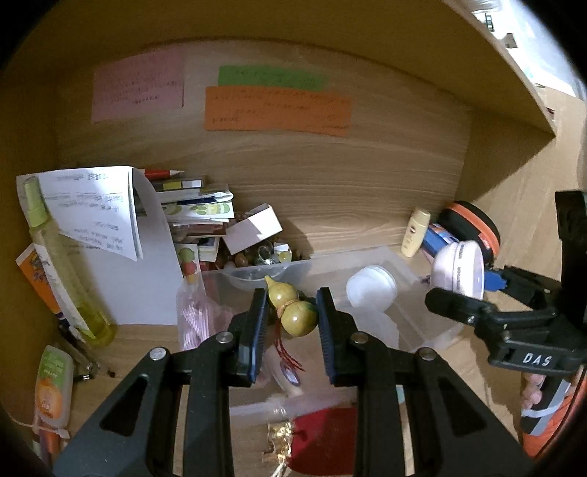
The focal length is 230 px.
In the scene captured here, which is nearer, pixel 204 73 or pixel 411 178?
pixel 204 73

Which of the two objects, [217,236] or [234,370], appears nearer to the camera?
[234,370]

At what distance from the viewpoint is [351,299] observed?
299 millimetres

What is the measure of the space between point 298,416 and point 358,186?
1.129 feet

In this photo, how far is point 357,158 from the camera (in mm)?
339

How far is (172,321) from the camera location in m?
0.248

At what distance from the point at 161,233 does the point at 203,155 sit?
14.4 centimetres

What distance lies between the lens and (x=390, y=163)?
357mm

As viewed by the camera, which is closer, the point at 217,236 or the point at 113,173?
the point at 113,173

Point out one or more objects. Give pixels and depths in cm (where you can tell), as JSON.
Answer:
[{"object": "clear plastic box", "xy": [415, 279]}, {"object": "white round lid", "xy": [371, 290], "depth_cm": 26.9}, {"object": "jar", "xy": [457, 272], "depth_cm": 12.3}, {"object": "white carton", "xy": [253, 228], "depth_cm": 27.5}, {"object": "small yellow-green gourd charm", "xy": [295, 316], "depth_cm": 10.5}]

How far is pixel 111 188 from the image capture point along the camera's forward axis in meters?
0.113

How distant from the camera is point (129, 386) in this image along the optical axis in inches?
1.77

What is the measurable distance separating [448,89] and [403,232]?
320 millimetres

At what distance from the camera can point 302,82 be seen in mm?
255

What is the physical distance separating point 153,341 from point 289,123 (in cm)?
34.2

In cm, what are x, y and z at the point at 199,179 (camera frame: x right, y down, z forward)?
(-11.5, -7.1, 25.2)

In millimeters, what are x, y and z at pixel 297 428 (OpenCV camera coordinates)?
(4, 174, 150)

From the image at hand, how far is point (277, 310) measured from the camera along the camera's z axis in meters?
0.115
